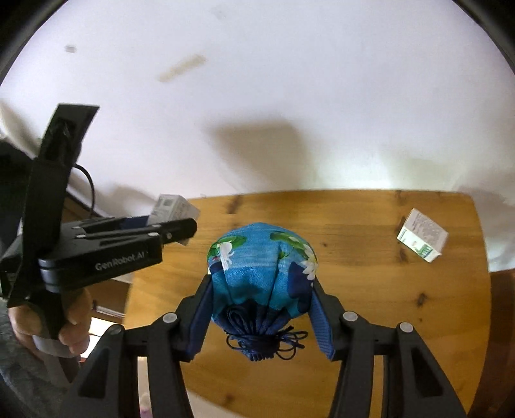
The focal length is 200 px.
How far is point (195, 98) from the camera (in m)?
0.201
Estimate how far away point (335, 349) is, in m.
0.060
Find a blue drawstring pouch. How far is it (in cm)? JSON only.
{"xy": [261, 266], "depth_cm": 9.7}
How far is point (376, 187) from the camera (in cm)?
26.7
